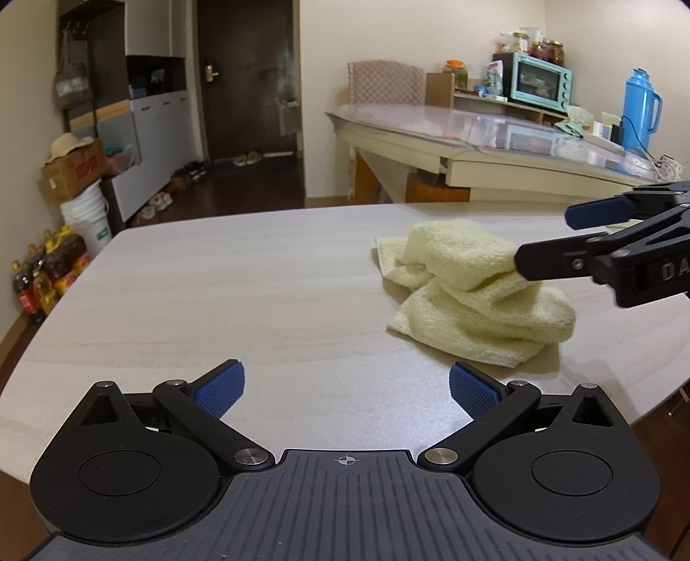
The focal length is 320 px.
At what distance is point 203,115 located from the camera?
106.80 inches

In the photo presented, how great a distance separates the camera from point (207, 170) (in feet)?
9.157

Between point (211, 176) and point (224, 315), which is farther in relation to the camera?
point (211, 176)

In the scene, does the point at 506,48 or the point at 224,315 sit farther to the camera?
the point at 506,48

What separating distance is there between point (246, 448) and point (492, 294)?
18.1 centimetres

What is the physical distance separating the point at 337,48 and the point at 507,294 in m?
1.768

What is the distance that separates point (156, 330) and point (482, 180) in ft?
1.490

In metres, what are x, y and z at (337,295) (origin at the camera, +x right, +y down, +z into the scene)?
(-0.007, 0.009, 0.273)

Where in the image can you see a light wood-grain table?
(224,294)

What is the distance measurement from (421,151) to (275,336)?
1.143 ft

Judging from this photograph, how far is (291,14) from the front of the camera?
7.345 feet

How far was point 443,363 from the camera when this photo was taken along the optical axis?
0.685 ft

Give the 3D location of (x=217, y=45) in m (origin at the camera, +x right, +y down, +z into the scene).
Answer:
(-1.257, -2.344, 2.345)

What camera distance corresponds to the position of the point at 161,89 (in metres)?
2.252

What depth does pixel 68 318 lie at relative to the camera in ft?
0.777

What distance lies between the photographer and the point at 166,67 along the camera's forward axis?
7.108ft

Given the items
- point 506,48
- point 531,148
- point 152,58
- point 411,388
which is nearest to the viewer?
point 411,388

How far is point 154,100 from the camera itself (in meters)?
1.854
